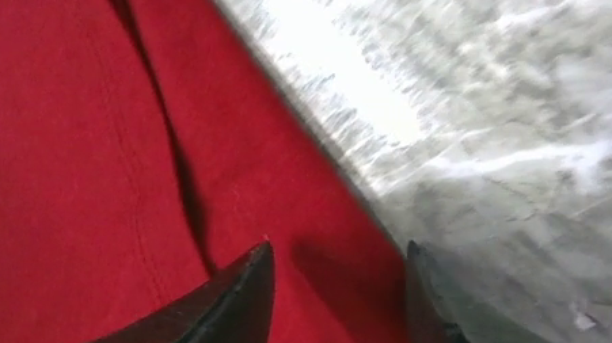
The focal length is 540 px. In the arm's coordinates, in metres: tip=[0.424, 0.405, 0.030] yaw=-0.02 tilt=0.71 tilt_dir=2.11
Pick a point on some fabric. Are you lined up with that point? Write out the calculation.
Fabric: pixel (57, 232)
Going straight down, the gripper lands at: (349, 246)
Gap right in the picture ≈ -0.128 m
Gap up in the picture ≈ -0.016 m (as if seen from straight overhead; perspective puts the point's pixel above the landing spot)
Picture right, in the arm's axes = (cos(yaw), sin(yaw)) = (cos(-0.02), sin(-0.02)) = (1.000, -0.020)
Picture up, in the arm's axes = (-sin(yaw), cos(yaw)) = (0.020, 1.000)
Move = gap right × picture right + gap up × picture up = -0.128 × (1.000, -0.020) + (-0.016) × (0.020, 1.000) = (-0.128, -0.013) m
Target = tip + move = (0.424, 0.405) + (-0.128, -0.013) = (0.296, 0.392) m
Distance to move = √((-0.128)² + (-0.013)²) = 0.129 m
Lined up (within 0.02 m)? 0.129 ≥ 0.02, so no
